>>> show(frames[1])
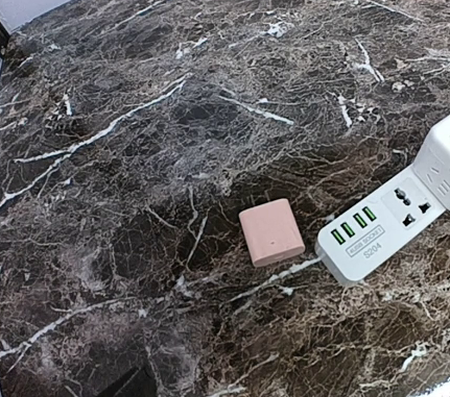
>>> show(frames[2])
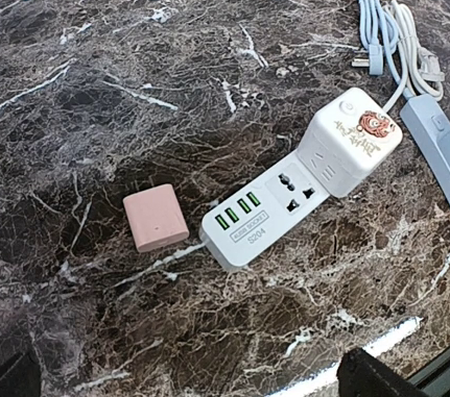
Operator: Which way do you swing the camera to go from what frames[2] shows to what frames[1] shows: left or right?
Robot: left
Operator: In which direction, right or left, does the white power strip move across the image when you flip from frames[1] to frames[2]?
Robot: left
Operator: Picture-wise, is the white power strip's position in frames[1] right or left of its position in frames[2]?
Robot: right
